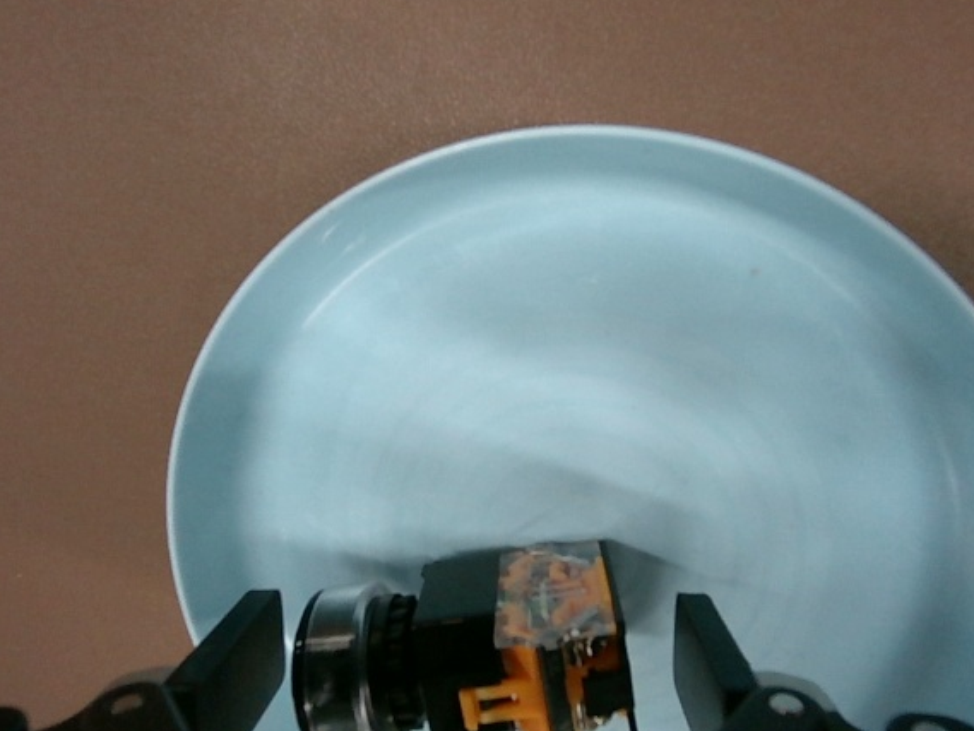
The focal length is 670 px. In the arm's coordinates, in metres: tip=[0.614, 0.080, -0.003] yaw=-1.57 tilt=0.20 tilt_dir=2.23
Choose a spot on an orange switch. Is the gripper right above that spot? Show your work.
Orange switch: at (519, 653)
Going straight down, the gripper lands at: (479, 629)
Error right in the image ≈ 0.016 m
Error up in the image ≈ 0.018 m (measured in the arm's xy plane; from this camera angle, the point appears below the landing spot)
Image right, in the arm's axes = (cos(yaw), sin(yaw)) = (cos(-1.57), sin(-1.57)) = (0.001, -1.000)
Image up, in the arm's axes = (-sin(yaw), cos(yaw)) = (1.000, 0.001)
Move = error right × image right + error up × image up = 0.016 × (0.001, -1.000) + 0.018 × (1.000, 0.001) = (0.018, -0.016) m
Goal = tip + move = (0.614, 0.080) + (0.018, -0.016) = (0.632, 0.064) m
Length of the move = √(0.018² + (-0.016)²) = 0.024 m
Lined up (within 0.02 m)? 0.024 ≥ 0.02, so no
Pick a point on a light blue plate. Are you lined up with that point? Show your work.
Light blue plate: at (603, 303)
Going straight down, the gripper lands at: (479, 629)
Error right in the image ≈ 0.031 m
Error up in the image ≈ 0.081 m
Image right, in the arm's axes = (cos(yaw), sin(yaw)) = (cos(-1.57), sin(-1.57)) = (0.001, -1.000)
Image up, in the arm's axes = (-sin(yaw), cos(yaw)) = (1.000, 0.001)
Move = error right × image right + error up × image up = 0.031 × (0.001, -1.000) + 0.081 × (1.000, 0.001) = (0.081, -0.031) m
Goal = tip + move = (0.614, 0.080) + (0.081, -0.031) = (0.695, 0.049) m
Length of the move = √(0.081² + (-0.031)²) = 0.087 m
Lined up (within 0.02 m)? 0.087 ≥ 0.02, so no
